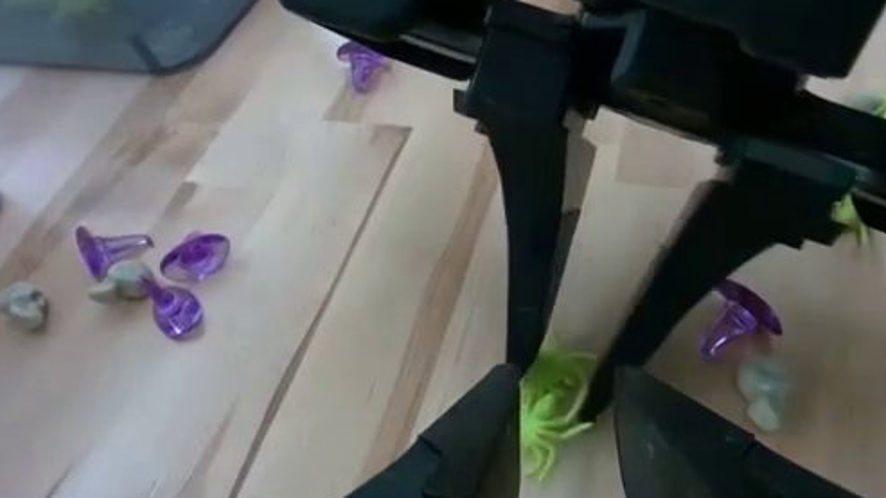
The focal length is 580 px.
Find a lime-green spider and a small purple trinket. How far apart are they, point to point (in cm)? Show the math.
Lime-green spider: at (556, 382), depth ~ 16.7 cm
Small purple trinket: at (193, 263), depth ~ 20.7 cm
Gap in the image plane ~ 13.2 cm
Depth gap = 20.7 - 16.7 = 4.0 cm
Distance = sqrt(gap in the image plane**2 + depth gap**2) = sqrt(13.2**2 + 4.0**2) = 13.8 cm
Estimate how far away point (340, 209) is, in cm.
22.1
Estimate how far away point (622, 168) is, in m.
0.221
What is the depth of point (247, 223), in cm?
22.2
